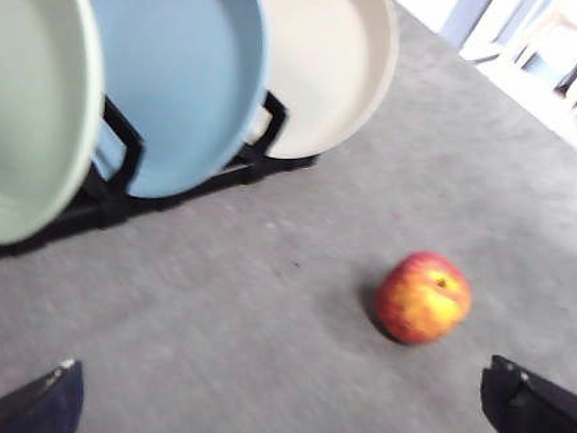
- Calculate the gripper-frame translation, excluding approach, that aligns the gripper with the green plate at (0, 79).
- Left by 19.2 centimeters, up by 4.3 centimeters.
- Find the distance between the apple and the camera.
- 47.2 centimeters.
- Which way is the apple from the gripper, left or right?
- Right.
- How far in front of the tool tip does the green plate sit along the gripper's axis, ignoring sideways offset?
- 30.5 centimeters.
